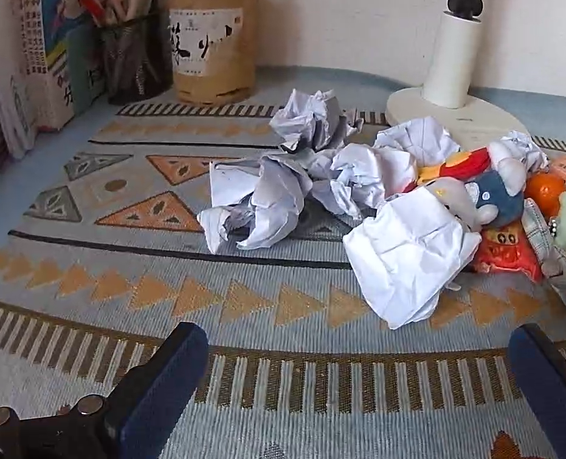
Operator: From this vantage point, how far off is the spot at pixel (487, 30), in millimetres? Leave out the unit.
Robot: 356
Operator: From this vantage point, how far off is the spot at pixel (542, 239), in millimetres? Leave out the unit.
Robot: 178
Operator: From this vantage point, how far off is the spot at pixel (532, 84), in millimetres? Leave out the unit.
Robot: 386
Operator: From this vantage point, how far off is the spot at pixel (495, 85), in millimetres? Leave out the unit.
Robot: 401
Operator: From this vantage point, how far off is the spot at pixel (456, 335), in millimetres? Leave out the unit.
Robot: 172
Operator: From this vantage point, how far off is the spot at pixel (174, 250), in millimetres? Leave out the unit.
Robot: 221
